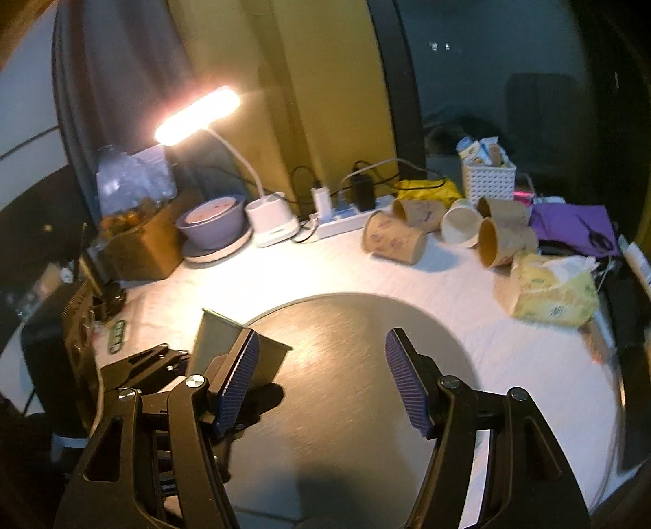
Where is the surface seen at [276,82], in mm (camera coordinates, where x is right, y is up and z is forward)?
(-87, 350, 380)

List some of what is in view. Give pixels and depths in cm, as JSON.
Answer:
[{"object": "round mat", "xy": [346, 366], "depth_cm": 24.8}]

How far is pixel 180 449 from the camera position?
0.043 metres

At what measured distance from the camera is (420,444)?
16.1 cm

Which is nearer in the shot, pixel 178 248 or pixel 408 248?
pixel 408 248

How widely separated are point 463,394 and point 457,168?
565 millimetres

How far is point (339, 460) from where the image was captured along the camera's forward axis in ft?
0.543

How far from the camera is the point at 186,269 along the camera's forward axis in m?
0.491

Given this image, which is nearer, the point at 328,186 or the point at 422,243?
the point at 422,243

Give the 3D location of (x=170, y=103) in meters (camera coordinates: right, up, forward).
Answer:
(-0.372, 0.398, 0.433)

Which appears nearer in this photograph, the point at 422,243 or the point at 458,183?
the point at 422,243

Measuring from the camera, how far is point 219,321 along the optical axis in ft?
0.477

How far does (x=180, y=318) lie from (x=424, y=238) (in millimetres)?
412

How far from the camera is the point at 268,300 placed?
36.9 centimetres

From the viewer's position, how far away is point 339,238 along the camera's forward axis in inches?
18.59

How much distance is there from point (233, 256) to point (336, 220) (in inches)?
8.80

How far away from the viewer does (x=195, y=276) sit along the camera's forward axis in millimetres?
462

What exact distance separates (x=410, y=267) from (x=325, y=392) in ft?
0.730
